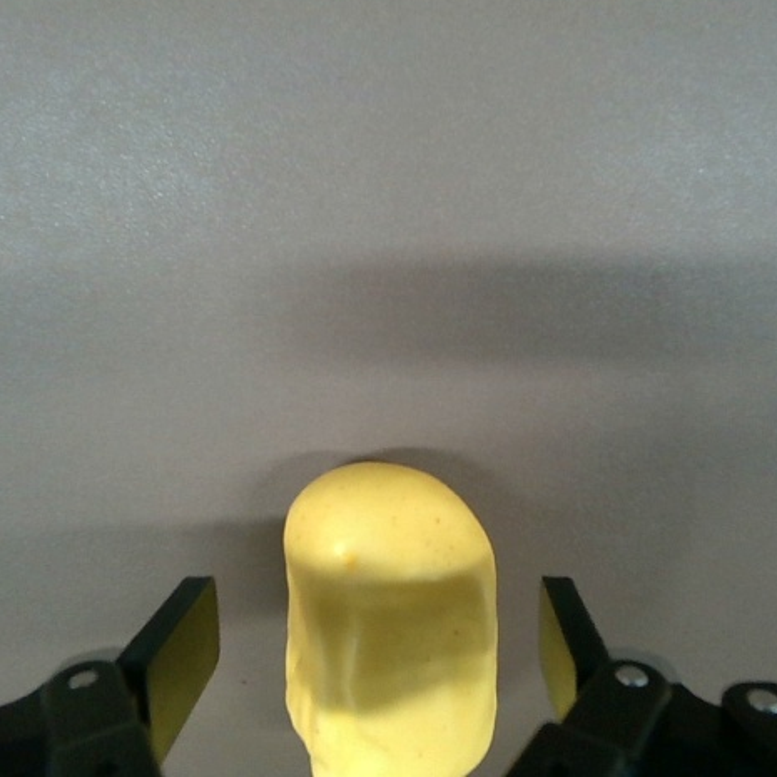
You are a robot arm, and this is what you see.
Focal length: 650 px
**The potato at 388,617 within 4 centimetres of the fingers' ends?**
yes

